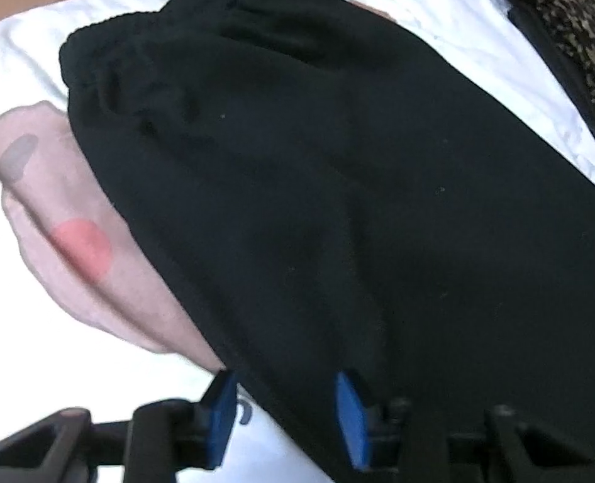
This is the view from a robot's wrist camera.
Question: The black shorts located at [355, 181] is how far from the surface at [535, 2] in centimetres? Just the number.
Answer: 35.2

Question: What's the depth to the black shorts located at [355, 181] in centimetres? Just the number.
Answer: 26.3

Question: Please tell me whether the surface at [78, 337] or the surface at [535, 2] is farther from the camera.
Answer: surface at [535, 2]

Question: How far off is the surface at [549, 86] from whoever took this picture in centimetres? Just the number.
Answer: 42.2

Question: How far apart, point to point, are the surface at [495, 33] and the surface at [549, 86] in centimetres? Just the number.
Answer: 8.0

Question: Check whether the distance from the camera to the surface at [33, 112] is below 10 centimetres.
Answer: no

